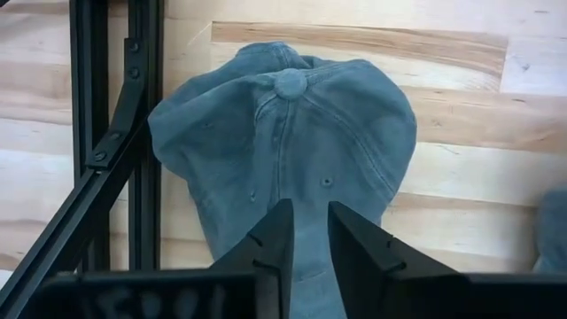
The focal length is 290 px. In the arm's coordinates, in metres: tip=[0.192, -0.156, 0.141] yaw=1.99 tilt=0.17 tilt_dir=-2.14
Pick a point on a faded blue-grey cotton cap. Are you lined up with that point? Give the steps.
Faded blue-grey cotton cap: pixel (292, 151)
Going straight down, the gripper lands at: (313, 162)
Error right in the picture ≈ -0.014 m
Error up in the picture ≈ 0.008 m
Picture right, in the arm's axes = (cos(yaw), sin(yaw)) = (cos(1.99), sin(1.99)) = (-0.407, 0.913)
Picture up, in the arm's axes = (-sin(yaw), cos(yaw)) = (-0.913, -0.407)
Move = error right × picture right + error up × picture up = -0.014 × (-0.407, 0.913) + 0.008 × (-0.913, -0.407) = (-0.002, -0.016) m
New position = tip + move = (0.192, -0.156) + (-0.002, -0.016) = (0.190, -0.172) m
Length of the move = √((-0.002)² + (-0.016)²) = 0.016 m
Lined up (within 0.02 m)? 0.016 < 0.02, so yes
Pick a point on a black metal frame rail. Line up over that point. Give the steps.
Black metal frame rail: pixel (106, 151)
Going straight down, the gripper lands at: (313, 162)
Error right in the picture ≈ -0.167 m
Error up in the picture ≈ 0.002 m
Picture right, in the arm's axes = (cos(yaw), sin(yaw)) = (cos(1.99), sin(1.99)) = (-0.407, 0.913)
Picture up, in the arm's axes = (-sin(yaw), cos(yaw)) = (-0.913, -0.407)
Move = error right × picture right + error up × picture up = -0.167 × (-0.407, 0.913) + 0.002 × (-0.913, -0.407) = (0.066, -0.153) m
New position = tip + move = (0.192, -0.156) + (0.066, -0.153) = (0.258, -0.309) m
Length of the move = √(0.066² + (-0.153)²) = 0.167 m
Already lined up (within 0.02 m)? 0.167 ≥ 0.02, so no
